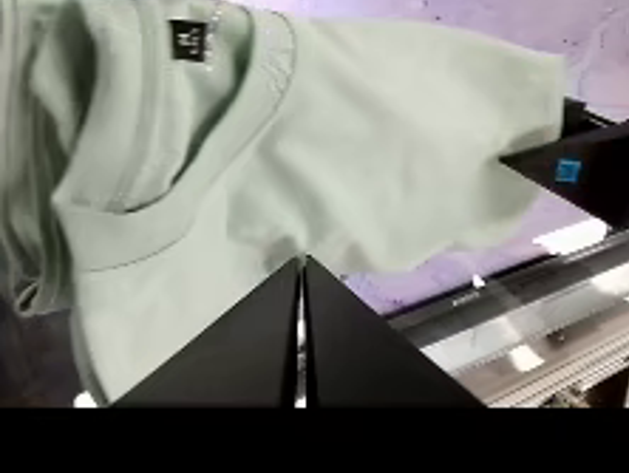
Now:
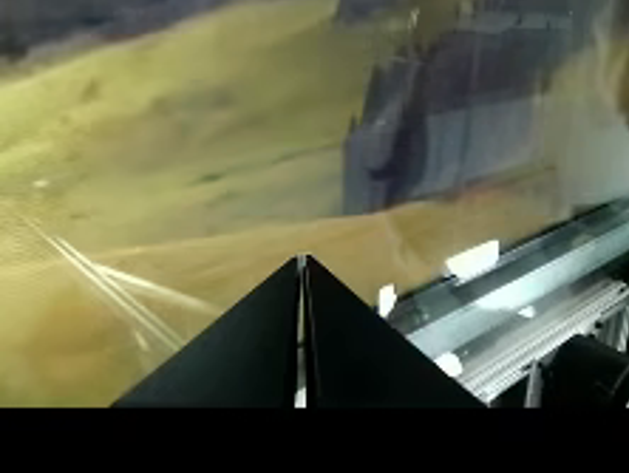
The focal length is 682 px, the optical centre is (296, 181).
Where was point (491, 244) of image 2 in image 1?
[597, 225]
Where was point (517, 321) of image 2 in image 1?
[622, 307]
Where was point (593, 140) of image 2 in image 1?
out of view
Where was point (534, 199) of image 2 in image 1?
out of view
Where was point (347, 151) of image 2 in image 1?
hidden
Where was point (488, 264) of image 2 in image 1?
[592, 246]
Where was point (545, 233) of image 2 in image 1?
out of view
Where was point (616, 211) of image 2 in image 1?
out of view
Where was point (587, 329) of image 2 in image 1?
out of view
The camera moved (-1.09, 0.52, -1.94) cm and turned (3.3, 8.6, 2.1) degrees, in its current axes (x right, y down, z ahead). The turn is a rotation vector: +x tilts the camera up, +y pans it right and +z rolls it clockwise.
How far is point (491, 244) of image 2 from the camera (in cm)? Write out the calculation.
Match in image 1: (597, 225)
Lens distortion: small
Without the rotation = (597, 225) rotated by (-3.3, -8.6, -2.1) degrees = (485, 253)
Shift in y = 253 − 244 = 9 px, too small to triangulate
Estimated depth ≈ 63.5 cm
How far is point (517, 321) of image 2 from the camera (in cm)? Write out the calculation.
Match in image 1: (622, 307)
Lens distortion: small
Without the rotation = (622, 307) rotated by (-3.3, -8.6, -2.1) degrees = (512, 330)
Shift in y = 330 − 321 = 9 px, too small to triangulate
Estimated depth ≈ 69.2 cm
